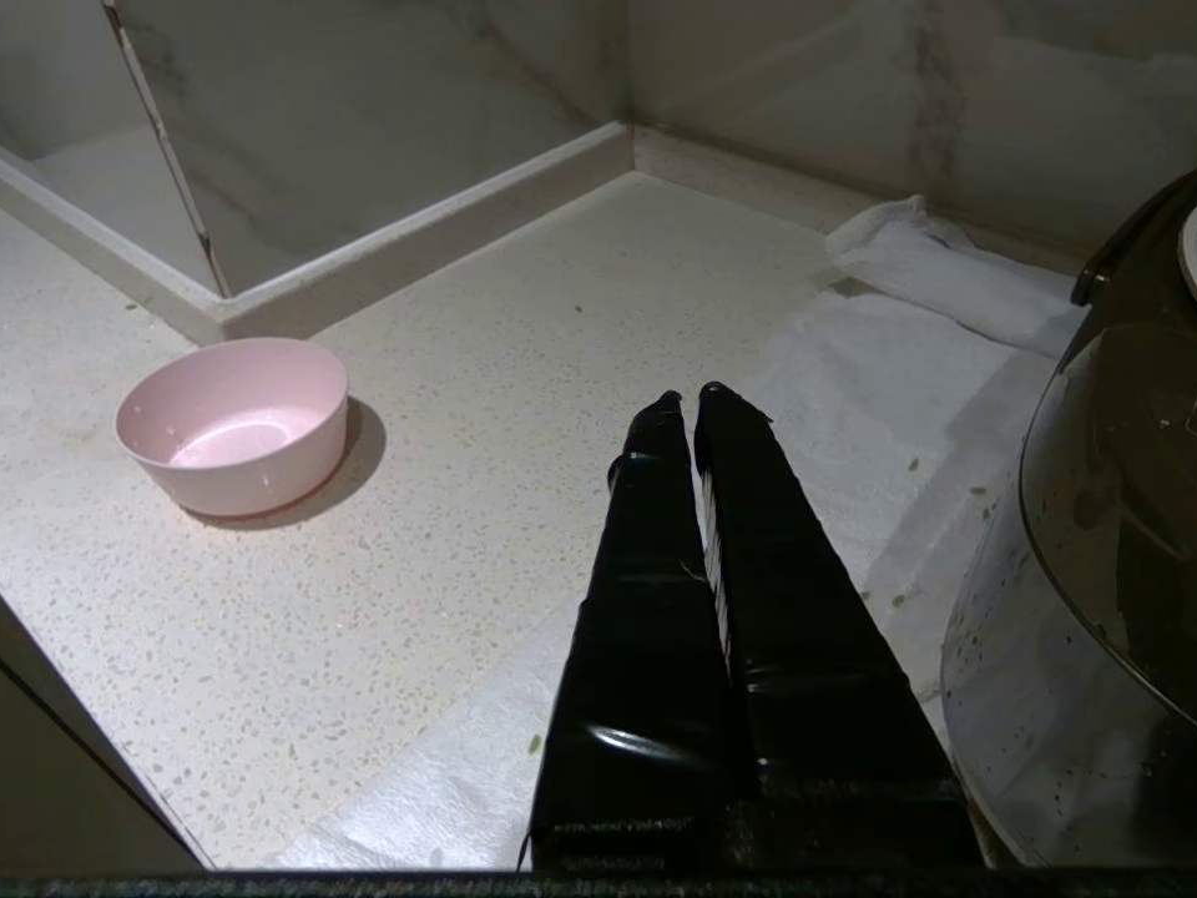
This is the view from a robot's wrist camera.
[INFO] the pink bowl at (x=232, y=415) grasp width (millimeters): 118
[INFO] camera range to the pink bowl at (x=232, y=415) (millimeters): 488
